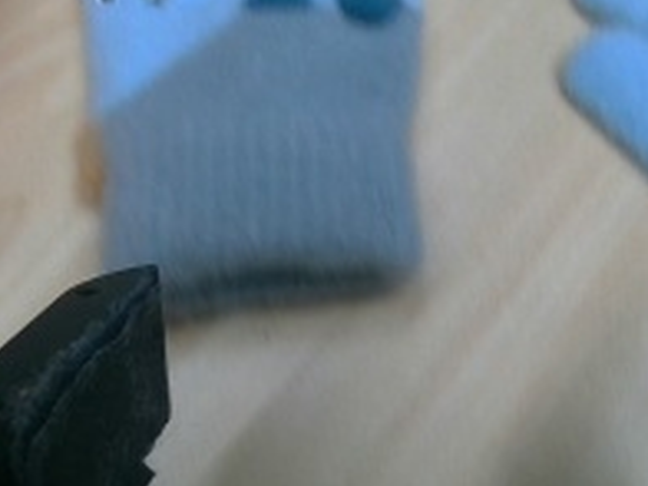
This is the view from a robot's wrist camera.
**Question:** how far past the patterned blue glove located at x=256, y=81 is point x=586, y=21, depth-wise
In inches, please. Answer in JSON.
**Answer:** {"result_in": 1.0}

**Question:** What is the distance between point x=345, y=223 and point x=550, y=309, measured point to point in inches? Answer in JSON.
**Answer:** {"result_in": 1.7}

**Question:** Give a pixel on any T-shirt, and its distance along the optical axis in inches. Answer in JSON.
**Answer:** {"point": null, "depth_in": null}

